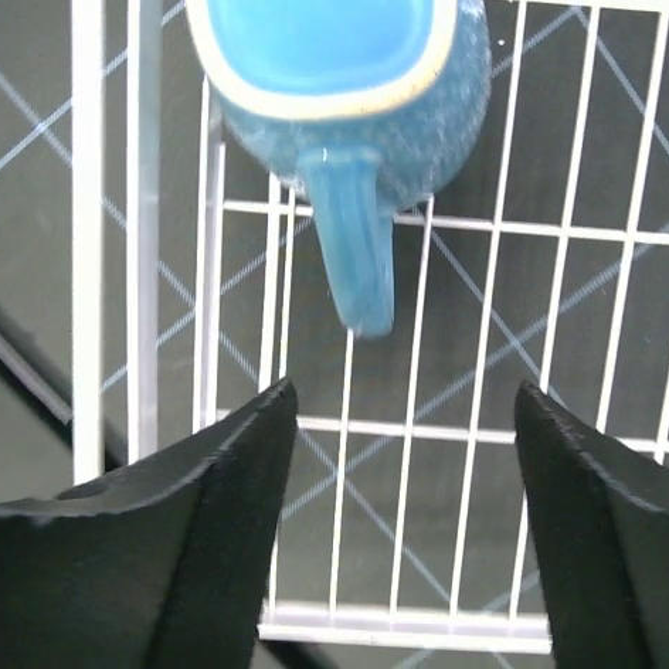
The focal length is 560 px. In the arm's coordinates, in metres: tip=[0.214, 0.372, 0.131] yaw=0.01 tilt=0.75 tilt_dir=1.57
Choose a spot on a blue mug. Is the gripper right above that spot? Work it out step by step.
Blue mug: at (353, 91)
Where the gripper would land: (405, 335)
Error right in the image ≈ -0.009 m
Error up in the image ≈ 0.067 m
Image right, in the arm's axes = (cos(yaw), sin(yaw)) = (cos(0.01), sin(0.01)) = (1.000, 0.010)
Image up, in the arm's axes = (-sin(yaw), cos(yaw)) = (-0.010, 1.000)
Move = error right · image right + error up · image up = -0.009 · (1.000, 0.010) + 0.067 · (-0.010, 1.000) = (-0.010, 0.067) m
Goal = tip + move = (0.214, 0.372) + (-0.010, 0.067) = (0.204, 0.439) m
Length of the move = √((-0.010)² + 0.067²) = 0.068 m
Lined up (within 0.02 m)? 0.068 ≥ 0.02, so no
